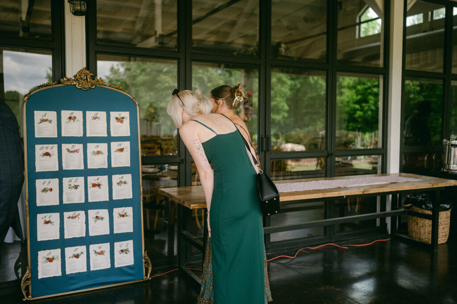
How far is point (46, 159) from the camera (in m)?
3.23
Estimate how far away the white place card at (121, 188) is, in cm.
352.5
